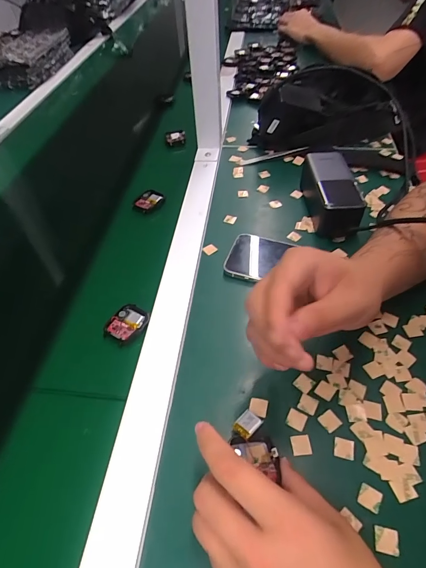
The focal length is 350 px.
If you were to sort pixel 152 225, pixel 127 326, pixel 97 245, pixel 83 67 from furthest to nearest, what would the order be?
pixel 83 67 > pixel 97 245 > pixel 152 225 > pixel 127 326

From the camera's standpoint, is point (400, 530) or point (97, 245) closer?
point (400, 530)

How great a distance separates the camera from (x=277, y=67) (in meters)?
0.869

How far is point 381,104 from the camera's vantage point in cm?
60.5

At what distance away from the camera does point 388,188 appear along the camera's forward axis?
53.0 cm

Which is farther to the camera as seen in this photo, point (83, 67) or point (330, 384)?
point (83, 67)

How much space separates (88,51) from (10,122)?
0.503 meters

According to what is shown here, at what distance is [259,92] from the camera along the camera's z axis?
76.7 cm

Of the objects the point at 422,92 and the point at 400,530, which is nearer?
the point at 400,530

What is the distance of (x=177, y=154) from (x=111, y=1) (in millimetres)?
1264

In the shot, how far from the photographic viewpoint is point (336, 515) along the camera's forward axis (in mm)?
226

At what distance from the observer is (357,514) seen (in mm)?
262

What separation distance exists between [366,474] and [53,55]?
122.8 cm

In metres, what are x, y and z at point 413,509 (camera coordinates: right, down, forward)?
(0.151, 0.170, 0.263)

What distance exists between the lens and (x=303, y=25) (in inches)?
38.60

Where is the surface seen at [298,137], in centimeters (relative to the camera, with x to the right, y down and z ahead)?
(14.1, -24.3, 57.9)

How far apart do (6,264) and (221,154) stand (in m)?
0.612

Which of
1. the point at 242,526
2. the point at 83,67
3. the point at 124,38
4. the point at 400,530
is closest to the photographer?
the point at 242,526

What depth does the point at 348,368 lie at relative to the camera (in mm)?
339

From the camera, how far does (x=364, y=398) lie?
0.319 m

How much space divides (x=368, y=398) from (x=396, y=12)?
6.553 ft

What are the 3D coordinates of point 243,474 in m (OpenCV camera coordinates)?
(0.018, 0.114, 0.209)

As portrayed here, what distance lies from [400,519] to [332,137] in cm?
54.2
